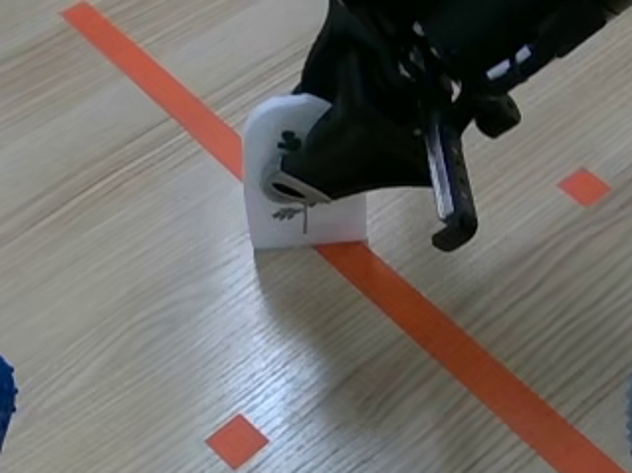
Prompt: Could you check which is nearer to the camera, point x=109, y=252 or point x=520, y=24?
Response: point x=520, y=24

Prompt: Could you check which is nearer to the camera, point x=64, y=301 or point x=302, y=171?
Response: point x=302, y=171

Prompt: Could you check which is nearer to the camera, point x=111, y=26 or point x=177, y=380?
Response: point x=177, y=380

Prompt: Estimate the distance that separates point x=111, y=26 and point x=109, y=252. I need it in mm.
Response: 190 millimetres

Prompt: Can you estimate how far point x=520, y=24 is from point x=177, y=380, in mm?
Response: 204 millimetres

Prompt: What distance separates point x=415, y=272 from the camera, in mm?
Response: 380 millimetres

